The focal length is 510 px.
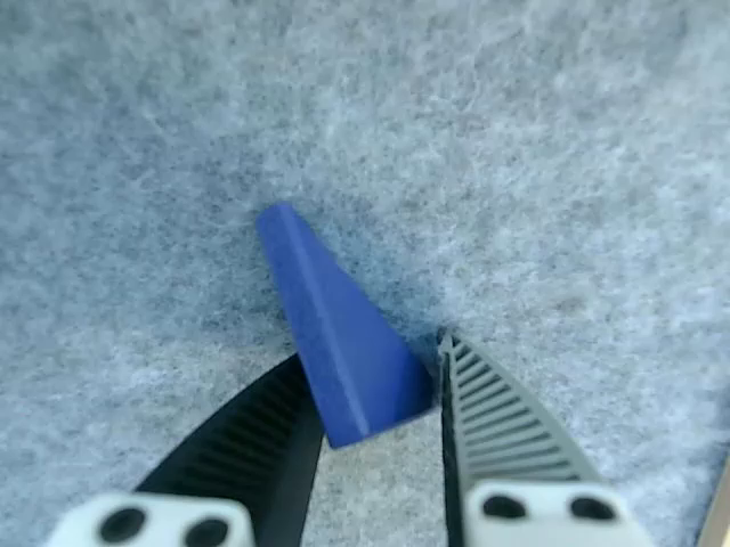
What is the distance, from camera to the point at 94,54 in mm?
98

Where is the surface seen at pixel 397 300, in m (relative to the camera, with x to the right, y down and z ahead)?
(0.008, 0.007, 0.125)

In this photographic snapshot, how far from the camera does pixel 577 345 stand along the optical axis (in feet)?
0.43

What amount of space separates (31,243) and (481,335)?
0.11 m

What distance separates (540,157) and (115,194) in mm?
90

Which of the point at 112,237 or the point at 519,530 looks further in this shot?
the point at 112,237

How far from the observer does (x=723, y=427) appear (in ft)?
0.47

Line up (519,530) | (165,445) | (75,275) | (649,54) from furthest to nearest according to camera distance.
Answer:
(165,445), (75,275), (649,54), (519,530)

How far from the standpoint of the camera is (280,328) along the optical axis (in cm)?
12.7

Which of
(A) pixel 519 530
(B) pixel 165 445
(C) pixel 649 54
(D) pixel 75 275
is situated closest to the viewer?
(A) pixel 519 530

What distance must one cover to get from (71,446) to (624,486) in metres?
0.16

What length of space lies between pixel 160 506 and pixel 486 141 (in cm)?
8.8

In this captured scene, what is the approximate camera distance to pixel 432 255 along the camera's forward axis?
0.390 ft

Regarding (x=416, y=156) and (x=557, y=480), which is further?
(x=416, y=156)

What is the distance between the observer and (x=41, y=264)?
0.388ft

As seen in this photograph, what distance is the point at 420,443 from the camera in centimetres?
14.4

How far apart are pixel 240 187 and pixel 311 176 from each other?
0.051 ft

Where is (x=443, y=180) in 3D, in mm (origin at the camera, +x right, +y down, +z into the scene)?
(17, -20, 110)

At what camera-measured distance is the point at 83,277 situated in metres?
0.12

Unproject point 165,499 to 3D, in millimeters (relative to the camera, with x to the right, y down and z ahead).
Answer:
(-29, 34, 77)

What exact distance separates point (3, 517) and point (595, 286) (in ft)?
0.61

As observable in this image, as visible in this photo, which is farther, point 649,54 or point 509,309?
point 509,309

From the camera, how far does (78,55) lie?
98 millimetres
